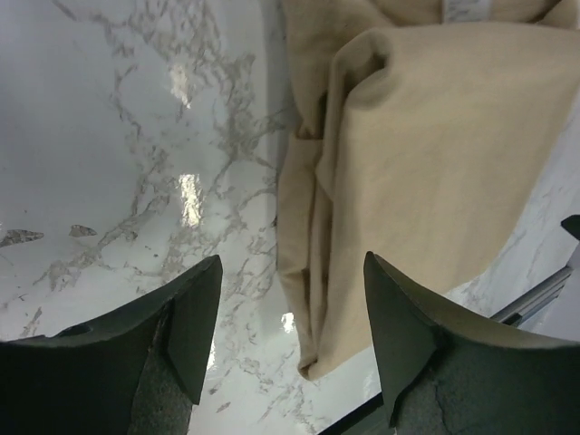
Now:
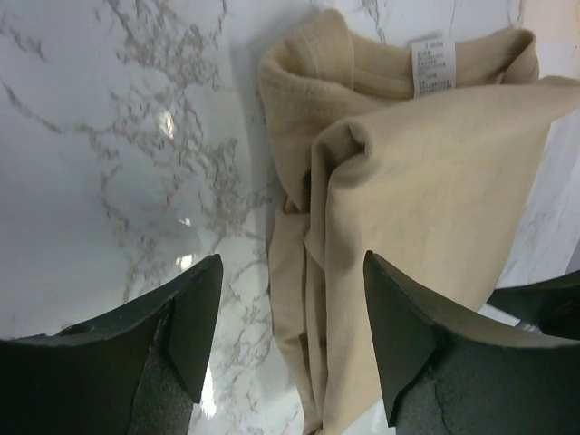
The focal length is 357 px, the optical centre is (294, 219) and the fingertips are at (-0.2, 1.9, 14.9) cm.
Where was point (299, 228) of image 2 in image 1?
[311, 156]
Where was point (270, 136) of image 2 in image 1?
[289, 53]
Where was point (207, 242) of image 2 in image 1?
[218, 162]
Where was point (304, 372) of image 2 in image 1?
[304, 308]
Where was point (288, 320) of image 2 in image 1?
[292, 253]
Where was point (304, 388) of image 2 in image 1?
[303, 322]
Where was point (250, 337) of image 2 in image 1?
[254, 268]
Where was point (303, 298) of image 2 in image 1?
[309, 231]
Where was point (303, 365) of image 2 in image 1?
[303, 301]
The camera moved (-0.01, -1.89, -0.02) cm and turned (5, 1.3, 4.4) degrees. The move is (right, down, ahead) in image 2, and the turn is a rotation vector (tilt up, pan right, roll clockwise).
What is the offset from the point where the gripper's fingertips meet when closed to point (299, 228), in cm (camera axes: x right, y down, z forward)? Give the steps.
In image 1: (311, 156)
Lens distortion: small
Without the rotation = (311, 156) rotated by (-5, -1.3, -4.4) degrees = (299, 187)
Disparity in y = 187 - 228 = -41 px
Pixels from centre = 187 - 219 = -32 px
Depth = (focal length × move down - pixels from centre × move ahead) / disparity = (357 × (-1.89) - (-32) × (-0.02)) / (-41) = (-674.73 - 0.64) / (-41) = -675.37 / (-41) = 16.5 cm
Right of the camera = (x - centre x) × depth / focal length = (299 - 294) × 16.5 / 357 = 0.2 cm
Down from the camera = (y - centre y) × depth / focal length = (228 - 219) × 16.5 / 357 = 0.4 cm
Offset = (right, down, depth) - fingertips = (0.2, 0.4, 16.5) - (-0.2, 1.9, 14.9) = (0.4, -1.5, 1.6) cm
Between the fingers? no
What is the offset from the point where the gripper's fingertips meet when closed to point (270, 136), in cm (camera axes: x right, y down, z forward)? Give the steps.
In image 1: (289, 53)
Lens distortion: small
Without the rotation = (289, 53) rotated by (-5, -1.3, -4.4) degrees = (270, 90)
Disparity in y = 90 - 136 = -46 px
Pixels from centre = 90 - 219 = -129 px
Depth = (focal length × move down - pixels from centre × move ahead) / disparity = (357 × (-1.89) - (-129) × (-0.02)) / (-46) = (-674.73 - 2.58) / (-46) = -677.31 / (-46) = 14.7 cm
Right of the camera = (x - centre x) × depth / focal length = (270 - 294) × 14.7 / 357 = -1.0 cm
Down from the camera = (y - centre y) × depth / focal length = (136 - 219) × 14.7 / 357 = -3.4 cm
Offset = (right, down, depth) - fingertips = (-1.0, -3.4, 14.7) - (-0.2, 1.9, 14.9) = (-0.8, -5.3, -0.2) cm
Between the fingers? no
